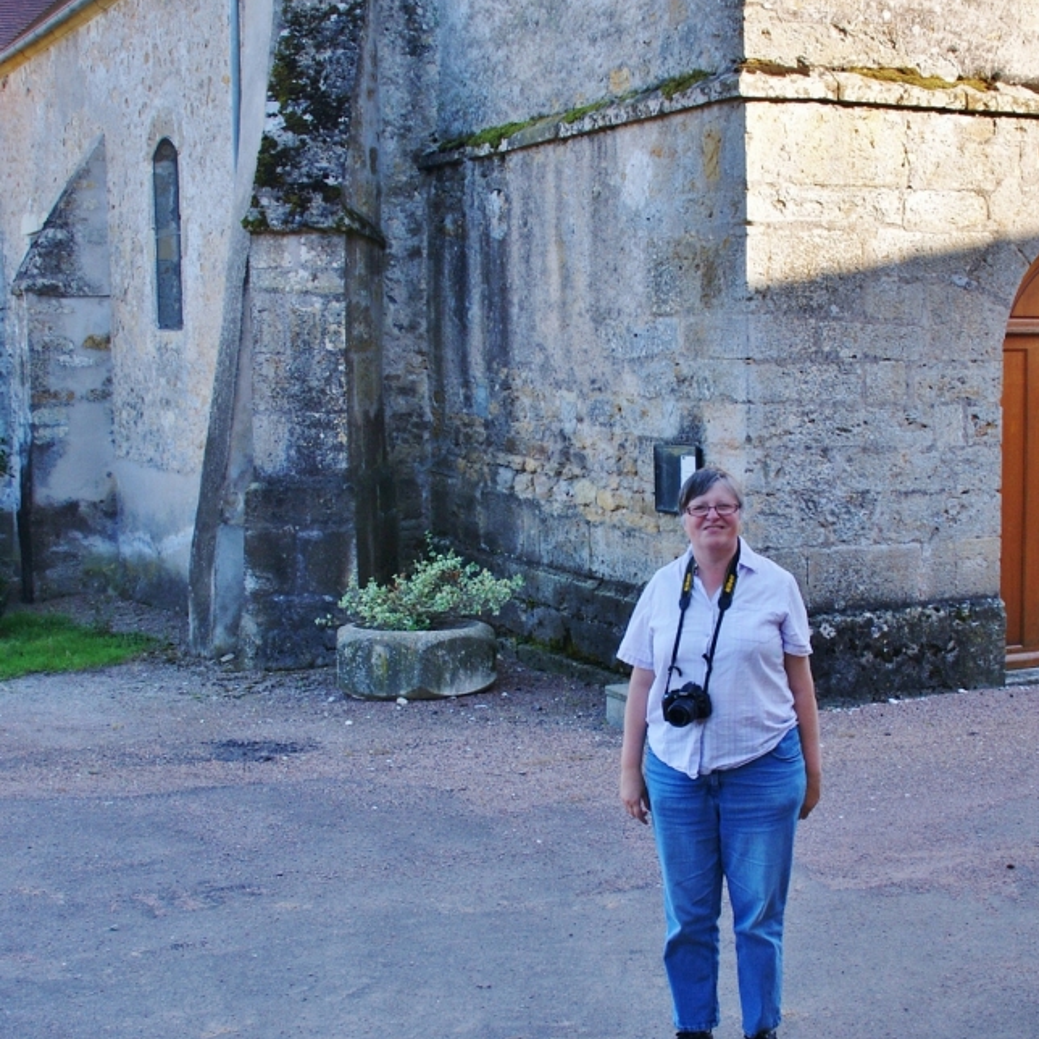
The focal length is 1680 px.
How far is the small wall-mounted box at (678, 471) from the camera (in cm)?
900.0
